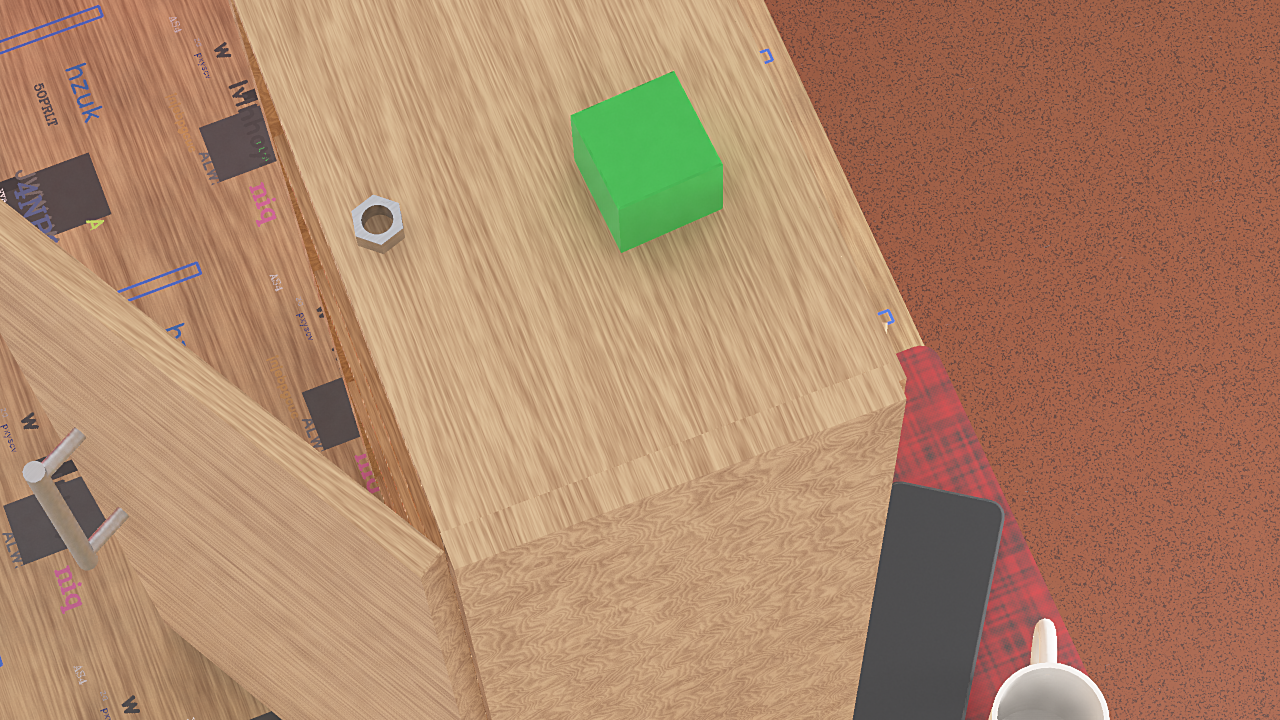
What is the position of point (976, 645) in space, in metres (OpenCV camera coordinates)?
(0.200, 0.170, 1.932)

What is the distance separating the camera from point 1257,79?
9.914 feet

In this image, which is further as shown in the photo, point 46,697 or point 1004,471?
point 1004,471

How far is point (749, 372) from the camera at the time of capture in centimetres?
128.4

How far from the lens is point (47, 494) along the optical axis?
1574mm

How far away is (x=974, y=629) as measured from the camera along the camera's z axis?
1936mm

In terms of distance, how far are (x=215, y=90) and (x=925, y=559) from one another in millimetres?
546

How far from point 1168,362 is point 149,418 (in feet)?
5.488

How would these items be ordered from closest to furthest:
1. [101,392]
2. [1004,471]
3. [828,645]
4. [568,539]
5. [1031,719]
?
[568,539]
[101,392]
[828,645]
[1031,719]
[1004,471]

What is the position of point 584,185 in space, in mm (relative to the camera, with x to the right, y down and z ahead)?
(-22, -71, 1313)

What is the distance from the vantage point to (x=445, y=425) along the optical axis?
1278mm

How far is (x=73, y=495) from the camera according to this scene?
1985 mm

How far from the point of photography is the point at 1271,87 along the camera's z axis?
301.9 cm

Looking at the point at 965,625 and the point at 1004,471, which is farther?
the point at 1004,471

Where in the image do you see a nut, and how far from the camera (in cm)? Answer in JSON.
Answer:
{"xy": [372, 210], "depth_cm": 130.5}

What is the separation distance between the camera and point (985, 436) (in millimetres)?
2904

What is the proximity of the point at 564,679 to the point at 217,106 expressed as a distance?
726 mm

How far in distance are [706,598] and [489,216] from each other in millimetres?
221
